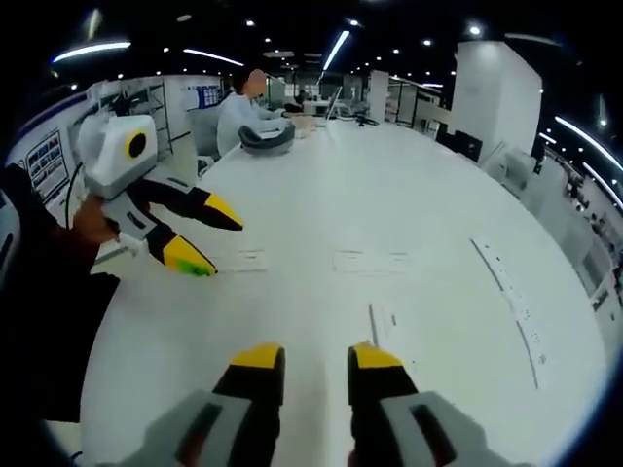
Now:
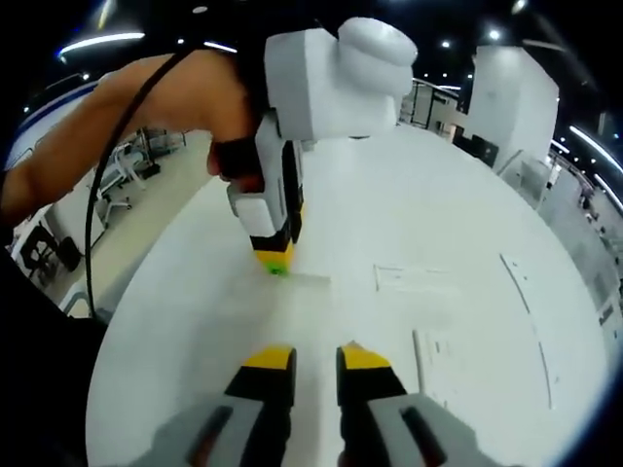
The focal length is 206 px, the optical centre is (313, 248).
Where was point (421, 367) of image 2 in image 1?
[376, 338]
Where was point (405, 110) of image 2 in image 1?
[390, 110]
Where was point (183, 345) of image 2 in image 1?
[165, 321]
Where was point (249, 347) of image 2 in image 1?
[218, 319]
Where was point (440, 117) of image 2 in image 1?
[424, 115]
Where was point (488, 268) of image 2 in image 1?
[454, 250]
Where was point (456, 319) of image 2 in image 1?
[414, 296]
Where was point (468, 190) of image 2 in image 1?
[441, 181]
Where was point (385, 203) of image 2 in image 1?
[351, 196]
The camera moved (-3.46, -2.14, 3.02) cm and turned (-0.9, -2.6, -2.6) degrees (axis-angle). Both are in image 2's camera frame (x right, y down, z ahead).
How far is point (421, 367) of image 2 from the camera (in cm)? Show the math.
In image 1: (376, 338)
Lens distortion: too large to triangulate
Depth by eye ≈ 14.6 cm
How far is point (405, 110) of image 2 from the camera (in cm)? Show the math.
In image 1: (390, 110)
Lens distortion: too large to triangulate
Depth by eye ≈ 496.3 cm
